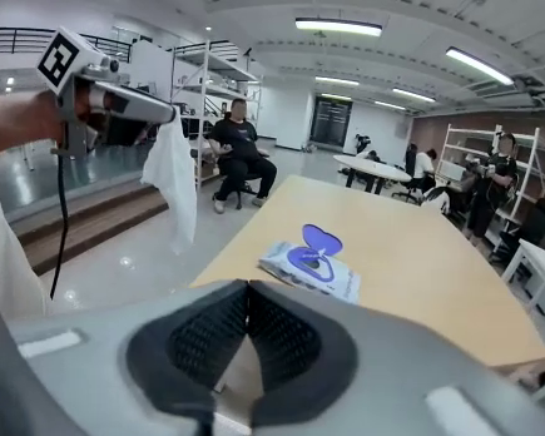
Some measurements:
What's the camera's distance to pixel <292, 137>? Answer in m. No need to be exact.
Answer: 6.00 m
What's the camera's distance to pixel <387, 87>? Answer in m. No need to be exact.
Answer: 4.49 m
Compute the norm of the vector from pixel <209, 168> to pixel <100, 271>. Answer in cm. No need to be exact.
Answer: 200 cm
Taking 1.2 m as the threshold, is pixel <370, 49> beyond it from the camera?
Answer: Yes
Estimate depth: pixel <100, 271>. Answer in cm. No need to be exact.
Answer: 111 cm
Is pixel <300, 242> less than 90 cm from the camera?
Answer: Yes
